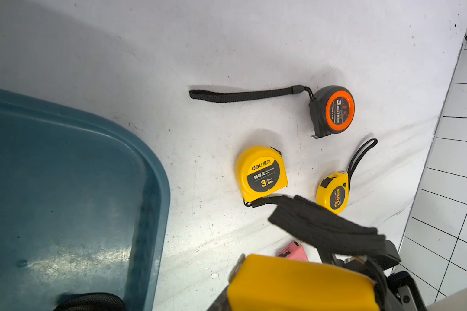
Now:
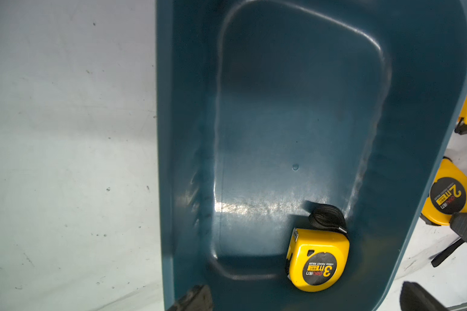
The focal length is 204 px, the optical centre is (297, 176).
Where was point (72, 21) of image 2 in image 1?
out of view
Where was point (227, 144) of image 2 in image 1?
out of view
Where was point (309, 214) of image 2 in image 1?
[61, 308]
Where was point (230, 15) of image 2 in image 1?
out of view
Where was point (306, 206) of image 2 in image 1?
[55, 301]
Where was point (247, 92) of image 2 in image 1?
out of view
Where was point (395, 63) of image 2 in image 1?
hidden
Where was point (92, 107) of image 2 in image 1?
out of view
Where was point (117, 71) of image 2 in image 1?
out of view
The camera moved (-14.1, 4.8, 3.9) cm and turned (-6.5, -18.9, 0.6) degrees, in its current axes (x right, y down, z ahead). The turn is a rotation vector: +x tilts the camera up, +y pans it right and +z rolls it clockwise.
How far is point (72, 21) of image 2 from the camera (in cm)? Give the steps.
In image 1: out of view, so can't triangulate
Depth ~ 11.0 cm
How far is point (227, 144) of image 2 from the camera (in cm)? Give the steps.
In image 1: out of view, so can't triangulate
Depth ~ 15.4 cm
